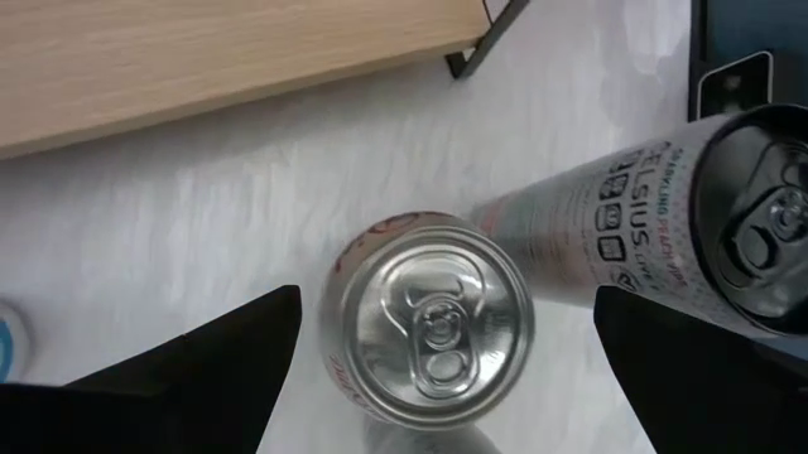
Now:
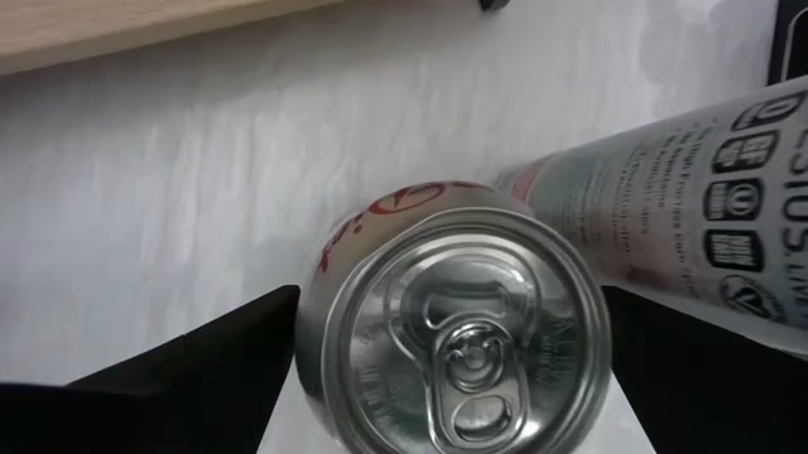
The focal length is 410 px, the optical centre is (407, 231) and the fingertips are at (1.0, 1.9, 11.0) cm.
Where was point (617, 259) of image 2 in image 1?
[553, 265]
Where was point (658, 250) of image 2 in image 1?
[575, 255]
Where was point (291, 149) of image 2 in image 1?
[299, 192]
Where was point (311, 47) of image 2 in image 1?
[315, 112]
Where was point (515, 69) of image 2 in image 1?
[483, 123]
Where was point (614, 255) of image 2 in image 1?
[551, 262]
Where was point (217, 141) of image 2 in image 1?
[239, 188]
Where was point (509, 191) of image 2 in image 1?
[481, 219]
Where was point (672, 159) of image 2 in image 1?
[579, 193]
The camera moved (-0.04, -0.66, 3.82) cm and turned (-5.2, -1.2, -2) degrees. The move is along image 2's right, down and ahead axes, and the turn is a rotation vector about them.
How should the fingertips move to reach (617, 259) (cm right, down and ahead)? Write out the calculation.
In image 1: (553, 265)
Lens distortion: small
With the camera's turn undone = (553, 265) rotated by (5.2, 1.2, 2) degrees = (562, 233)
Parallax in x = 562 - 617 = -55 px
Pixels from centre = 562 - 407 = 155 px
Depth = (focal length · move right - pixels from centre · move ahead) / parallax = (410 · (-0.04) - 155 · 3.82) / (-55) = (-16.4 - 592.1) / (-55) = -608.5 / (-55) = 11.1 cm
Right of the camera = (x - centre x) · depth / focal length = (617 - 407) · 11.1 / 410 = 5.7 cm
Down from the camera = (y - centre y) · depth / focal length = (259 - 231) · 11.1 / 410 = 0.8 cm
From the fingertips = (right, down, depth) - fingertips = (5.7, 0.8, 11.1) - (1.0, 1.9, 11.0) = (4.7, -1.1, 0.1) cm
Between the fingers? maybe
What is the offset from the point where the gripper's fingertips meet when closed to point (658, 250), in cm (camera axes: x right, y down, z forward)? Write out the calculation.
In image 1: (575, 255)
Lens distortion: small
With the camera's turn undone = (575, 255) rotated by (5.2, 1.2, 2) degrees = (584, 224)
Parallax in x = 584 - 658 = -74 px
Pixels from centre = 584 - 407 = 177 px
Depth = (focal length · move right - pixels from centre · move ahead) / parallax = (410 · (-0.04) - 177 · 3.82) / (-74) = (-16.4 - 676.14) / (-74) = -692.54 / (-74) = 9.4 cm
Right of the camera = (x - centre x) · depth / focal length = (658 - 407) · 9.4 / 410 = 5.8 cm
Down from the camera = (y - centre y) · depth / focal length = (250 - 231) · 9.4 / 410 = 0.4 cm
From the fingertips = (right, down, depth) - fingertips = (5.8, 0.4, 9.4) - (1.0, 1.9, 11.0) = (4.8, -1.5, -1.6) cm
Between the fingers? no
